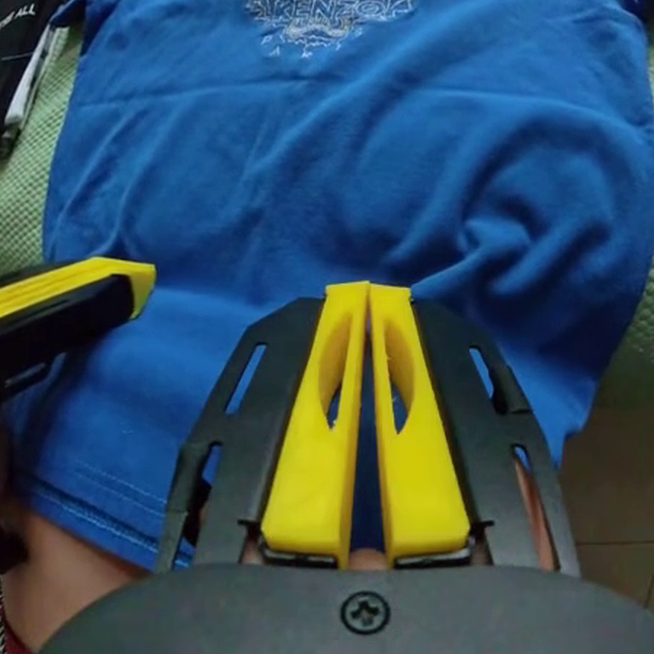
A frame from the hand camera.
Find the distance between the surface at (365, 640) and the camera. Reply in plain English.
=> About 1.7 in.
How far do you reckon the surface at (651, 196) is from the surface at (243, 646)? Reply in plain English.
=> The distance is about 9.7 in.
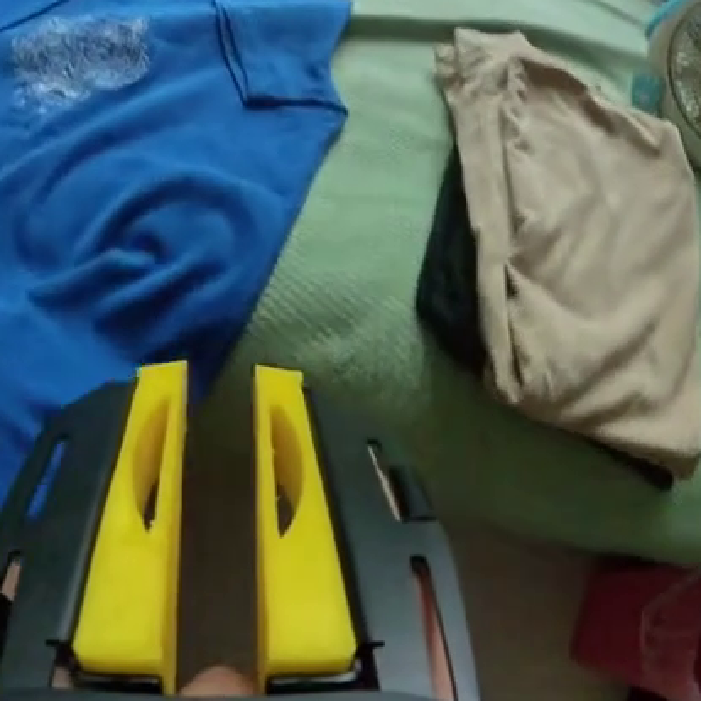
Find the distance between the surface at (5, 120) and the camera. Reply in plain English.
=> About 11.2 in.
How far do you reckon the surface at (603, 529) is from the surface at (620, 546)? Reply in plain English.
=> The distance is about 1.6 in.
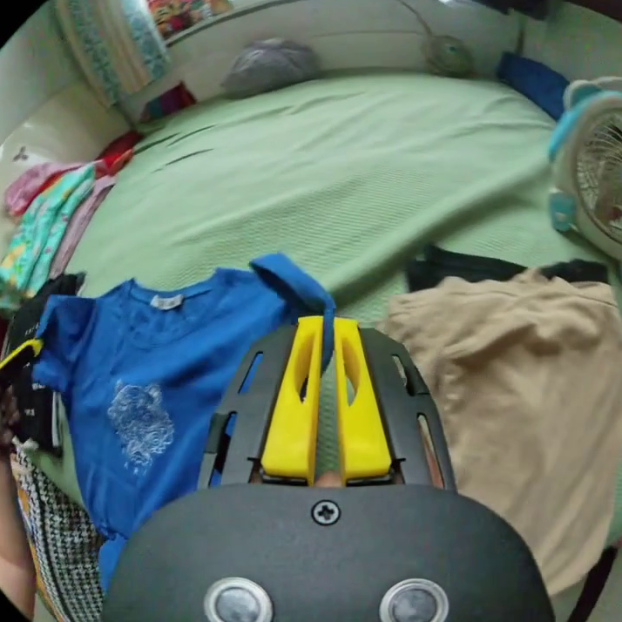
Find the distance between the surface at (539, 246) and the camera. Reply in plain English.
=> About 9.4 in.
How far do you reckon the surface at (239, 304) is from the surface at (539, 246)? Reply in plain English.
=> The distance is about 16.7 in.
